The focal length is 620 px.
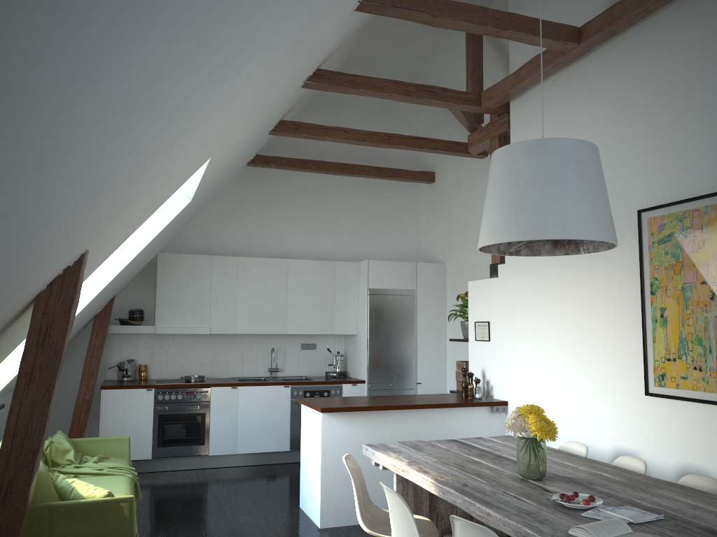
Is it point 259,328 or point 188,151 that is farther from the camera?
point 259,328

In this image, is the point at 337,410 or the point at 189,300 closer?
the point at 337,410

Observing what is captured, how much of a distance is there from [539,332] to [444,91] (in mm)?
2210

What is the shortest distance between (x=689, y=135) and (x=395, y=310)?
172 inches

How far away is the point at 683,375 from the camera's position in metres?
3.64

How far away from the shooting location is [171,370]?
7.37m

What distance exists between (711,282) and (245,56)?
9.24 ft

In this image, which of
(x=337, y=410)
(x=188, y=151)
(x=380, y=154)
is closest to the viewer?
(x=188, y=151)

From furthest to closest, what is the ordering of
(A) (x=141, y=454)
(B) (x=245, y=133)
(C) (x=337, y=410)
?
(A) (x=141, y=454), (C) (x=337, y=410), (B) (x=245, y=133)

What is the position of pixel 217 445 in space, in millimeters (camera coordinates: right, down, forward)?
(-1535, 1923, 6754)

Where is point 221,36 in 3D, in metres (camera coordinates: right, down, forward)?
(-0.38, -0.65, 1.73)

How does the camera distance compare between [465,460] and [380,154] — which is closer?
[465,460]

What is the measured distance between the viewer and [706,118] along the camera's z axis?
3588 millimetres

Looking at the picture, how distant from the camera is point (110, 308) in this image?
6633 mm

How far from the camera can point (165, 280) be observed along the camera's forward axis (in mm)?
6993

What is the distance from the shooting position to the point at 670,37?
3858 millimetres

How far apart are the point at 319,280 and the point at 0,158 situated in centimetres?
650

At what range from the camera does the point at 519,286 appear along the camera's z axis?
526 centimetres

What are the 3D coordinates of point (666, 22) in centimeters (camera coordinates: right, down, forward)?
(193, -154, 389)

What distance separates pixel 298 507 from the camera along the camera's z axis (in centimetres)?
530

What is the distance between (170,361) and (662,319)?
5.49 metres

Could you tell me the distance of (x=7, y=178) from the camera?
1.23 m

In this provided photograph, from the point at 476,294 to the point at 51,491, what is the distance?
3.90 m
